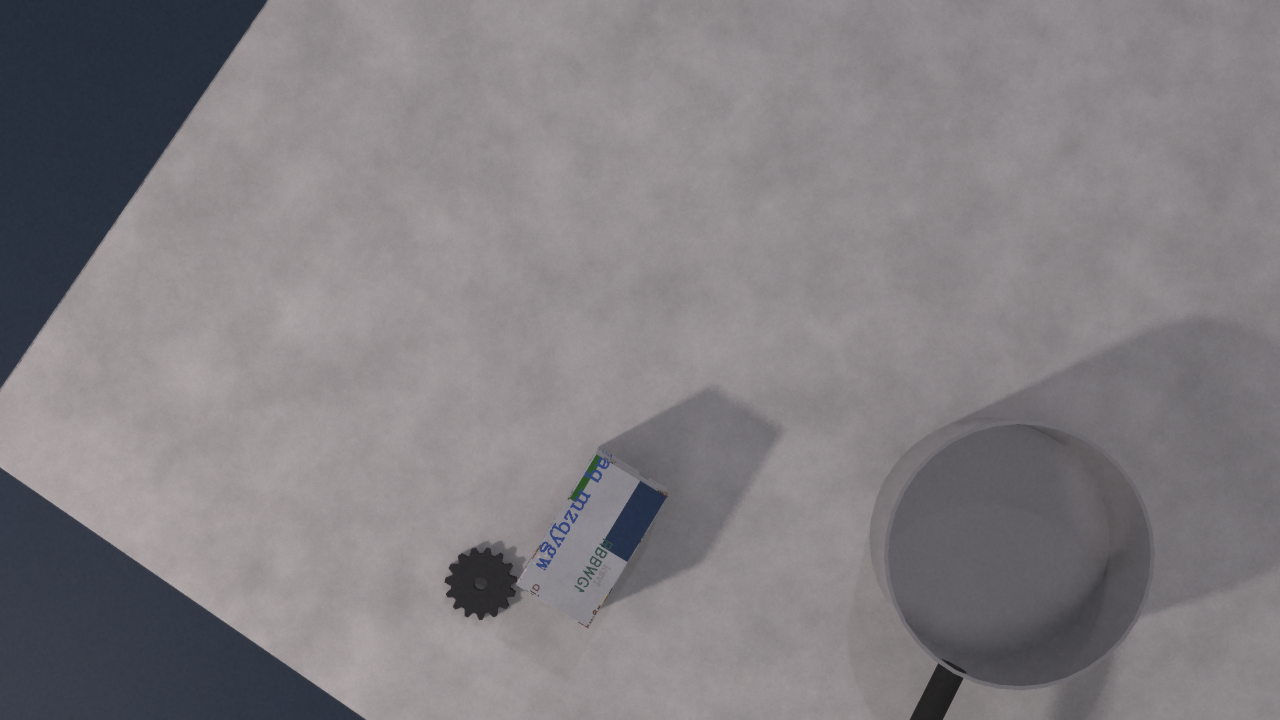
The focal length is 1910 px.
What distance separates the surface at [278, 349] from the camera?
152cm
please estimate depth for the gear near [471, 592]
151cm
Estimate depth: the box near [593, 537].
144cm
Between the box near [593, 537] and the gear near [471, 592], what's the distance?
13cm
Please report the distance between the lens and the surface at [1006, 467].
152cm
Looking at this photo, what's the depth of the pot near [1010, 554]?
152cm
